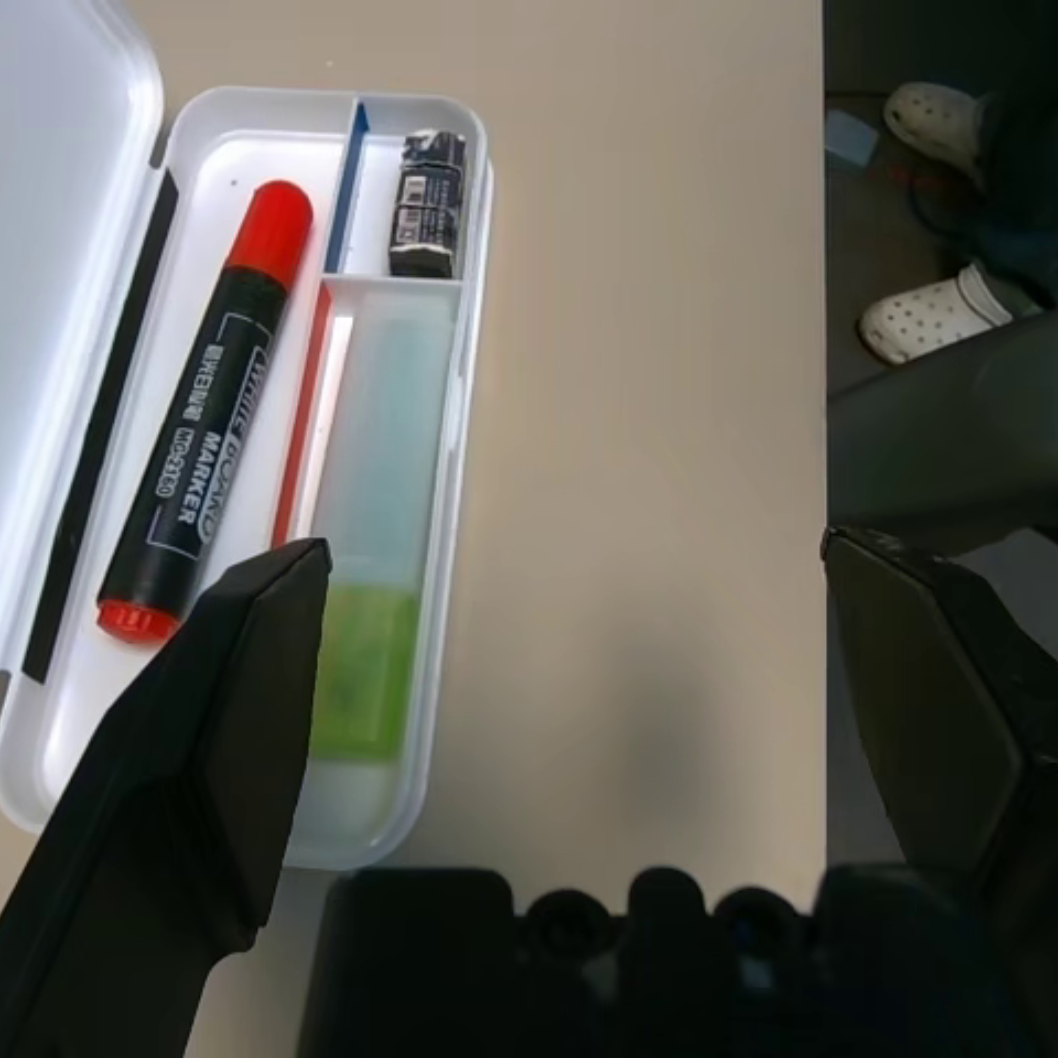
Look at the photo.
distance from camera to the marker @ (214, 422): 20.2 centimeters
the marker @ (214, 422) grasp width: 1.9 centimeters
